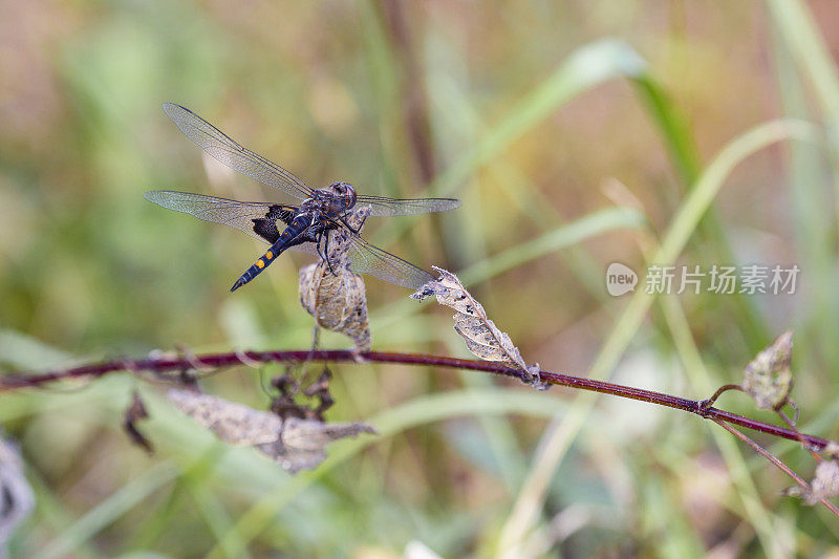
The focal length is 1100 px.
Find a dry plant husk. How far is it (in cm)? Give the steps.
Location: (265, 430)
Edges: (167, 396), (374, 432)
Apparent size = sqrt((374 - 167)**2 + (432 - 396)**2) = 210 px
Physical size ~ 5.5 cm
Distance = focal length * physical size / apparent size = 1100 * 5.5 / 210 = 28.8 cm
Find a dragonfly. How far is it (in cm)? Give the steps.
Location: (298, 216)
Edges: (166, 112), (430, 276)
Apparent size = sqrt((430 - 166)**2 + (276 - 112)**2) = 311 px
Physical size ~ 9.5 cm
Distance = focal length * physical size / apparent size = 1100 * 9.5 / 311 = 33.6 cm
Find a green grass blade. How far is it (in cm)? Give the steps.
Location: (638, 315)
Edges: (499, 544), (764, 123)
Apparent size = sqrt((764 - 499)**2 + (544 - 123)**2) = 497 px
Physical size ~ 15.9 cm
Distance = focal length * physical size / apparent size = 1100 * 15.9 / 497 = 35.2 cm
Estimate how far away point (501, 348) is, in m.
0.255
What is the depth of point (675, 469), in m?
0.375
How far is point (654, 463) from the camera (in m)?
0.380
